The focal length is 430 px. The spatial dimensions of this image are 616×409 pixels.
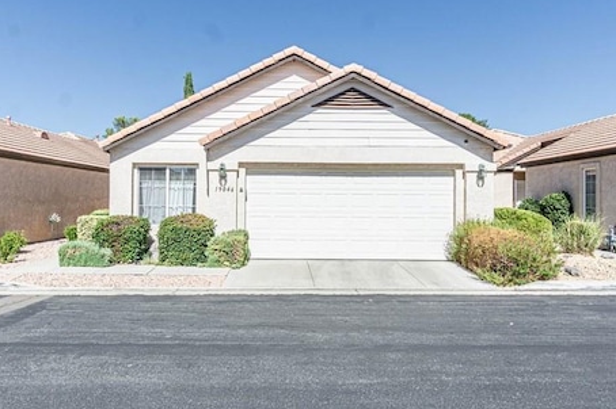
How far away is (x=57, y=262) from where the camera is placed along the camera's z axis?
12.0 meters

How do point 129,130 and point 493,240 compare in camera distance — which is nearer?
point 493,240

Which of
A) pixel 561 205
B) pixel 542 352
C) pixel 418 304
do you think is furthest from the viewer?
pixel 561 205

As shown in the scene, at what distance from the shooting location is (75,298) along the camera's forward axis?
8.33 m

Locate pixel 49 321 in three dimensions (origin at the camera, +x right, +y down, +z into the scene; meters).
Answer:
(-3.87, 1.76, 6.79)

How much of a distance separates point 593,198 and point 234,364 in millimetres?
15223

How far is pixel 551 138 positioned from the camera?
20.7m

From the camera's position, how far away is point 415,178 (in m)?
12.1

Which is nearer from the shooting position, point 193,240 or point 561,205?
point 193,240

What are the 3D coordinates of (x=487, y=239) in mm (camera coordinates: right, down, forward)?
(4153, 793, 9755)

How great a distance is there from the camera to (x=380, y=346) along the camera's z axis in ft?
18.1

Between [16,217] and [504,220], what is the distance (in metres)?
16.0

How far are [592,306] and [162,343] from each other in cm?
707

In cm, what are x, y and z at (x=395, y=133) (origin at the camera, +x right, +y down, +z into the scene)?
(245, -199, 1191)

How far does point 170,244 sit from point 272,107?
4.51 m

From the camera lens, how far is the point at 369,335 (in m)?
5.94

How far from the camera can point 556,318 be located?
662 centimetres

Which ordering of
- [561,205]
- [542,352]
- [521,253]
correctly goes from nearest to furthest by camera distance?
[542,352] < [521,253] < [561,205]

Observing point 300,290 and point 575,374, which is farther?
point 300,290

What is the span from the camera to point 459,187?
11867 millimetres

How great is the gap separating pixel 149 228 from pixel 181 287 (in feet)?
12.8

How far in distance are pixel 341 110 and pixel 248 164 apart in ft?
9.80

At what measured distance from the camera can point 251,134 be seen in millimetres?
12152
